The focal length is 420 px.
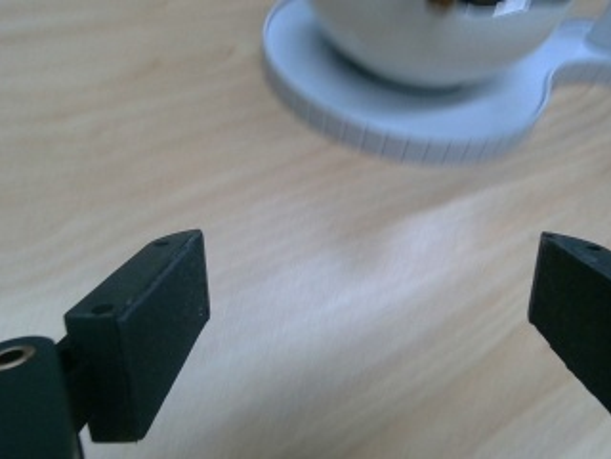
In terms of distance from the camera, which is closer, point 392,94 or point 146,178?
point 146,178

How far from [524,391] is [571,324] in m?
0.071

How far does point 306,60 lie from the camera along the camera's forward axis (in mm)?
221

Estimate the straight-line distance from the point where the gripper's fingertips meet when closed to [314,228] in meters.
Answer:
0.061

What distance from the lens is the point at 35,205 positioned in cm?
16.7

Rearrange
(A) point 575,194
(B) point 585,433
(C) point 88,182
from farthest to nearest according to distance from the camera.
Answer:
(A) point 575,194 > (C) point 88,182 > (B) point 585,433

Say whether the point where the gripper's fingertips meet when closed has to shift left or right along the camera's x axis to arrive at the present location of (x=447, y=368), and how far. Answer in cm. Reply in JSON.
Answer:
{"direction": "right", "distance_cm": 3.3}

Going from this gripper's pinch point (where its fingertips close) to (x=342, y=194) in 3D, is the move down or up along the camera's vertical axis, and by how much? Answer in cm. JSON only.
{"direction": "up", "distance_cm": 2.3}

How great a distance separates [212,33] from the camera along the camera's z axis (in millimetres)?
254

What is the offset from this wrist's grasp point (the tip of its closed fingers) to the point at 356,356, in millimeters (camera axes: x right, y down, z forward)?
(1, 36, 27)

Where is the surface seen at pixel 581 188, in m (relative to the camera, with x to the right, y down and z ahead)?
(0.139, -0.021, 0.201)

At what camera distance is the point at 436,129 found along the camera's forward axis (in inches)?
7.74

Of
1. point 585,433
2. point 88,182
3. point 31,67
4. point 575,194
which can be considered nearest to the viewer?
point 585,433

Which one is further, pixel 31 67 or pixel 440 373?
pixel 31 67

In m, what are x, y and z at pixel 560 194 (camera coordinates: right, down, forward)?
(0.126, -0.017, 0.197)

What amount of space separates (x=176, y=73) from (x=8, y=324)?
0.483ft

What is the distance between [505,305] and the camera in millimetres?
157

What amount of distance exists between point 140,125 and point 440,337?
6.41 inches

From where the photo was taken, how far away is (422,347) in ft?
0.473

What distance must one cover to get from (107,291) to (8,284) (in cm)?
10.1

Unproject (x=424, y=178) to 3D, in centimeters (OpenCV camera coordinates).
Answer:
(5.7, -2.4, 19.5)

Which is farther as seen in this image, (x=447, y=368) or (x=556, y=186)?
(x=556, y=186)

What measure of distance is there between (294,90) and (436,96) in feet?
0.242

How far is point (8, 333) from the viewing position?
0.448 ft

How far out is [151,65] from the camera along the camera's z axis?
22.9 centimetres

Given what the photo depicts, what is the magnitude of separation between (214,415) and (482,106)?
191mm

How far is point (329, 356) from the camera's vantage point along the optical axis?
0.140m
